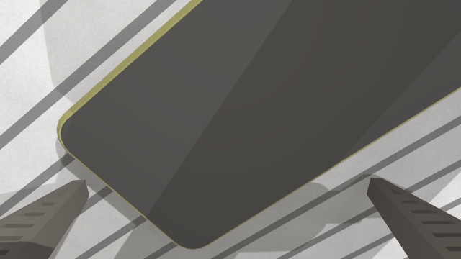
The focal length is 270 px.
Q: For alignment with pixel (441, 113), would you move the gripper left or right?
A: right
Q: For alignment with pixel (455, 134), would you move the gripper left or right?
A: right
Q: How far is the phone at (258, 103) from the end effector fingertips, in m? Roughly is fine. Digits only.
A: 0.04
